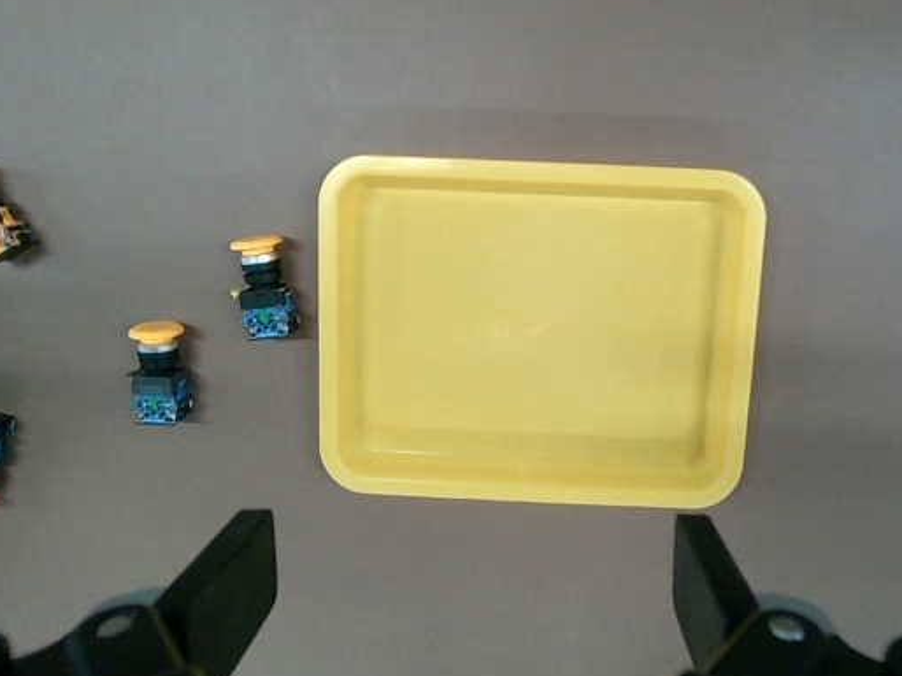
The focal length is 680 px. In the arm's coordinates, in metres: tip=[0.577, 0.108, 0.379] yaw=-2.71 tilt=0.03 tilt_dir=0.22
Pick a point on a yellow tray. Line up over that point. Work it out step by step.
Yellow tray: pixel (541, 325)
Spot straight below the gripper: (524, 306)
Offset right in the image ≈ 0.013 m
Offset up in the image ≈ -0.016 m
Image right, in the arm's axes = (cos(yaw), sin(yaw)) = (cos(-2.71), sin(-2.71)) = (-0.908, -0.418)
Image up, in the arm's axes = (-sin(yaw), cos(yaw)) = (0.418, -0.908)
Move = offset right × image right + offset up × image up = 0.013 × (-0.908, -0.418) + (-0.016) × (0.418, -0.908) = (-0.018, 0.009) m
New position = tip + move = (0.577, 0.108) + (-0.018, 0.009) = (0.559, 0.117) m
Distance to move = √((-0.018)² + 0.009²) = 0.02012 m
Lined up to begin with (within 0.02 m)? 0.02012 ≥ 0.02, so no
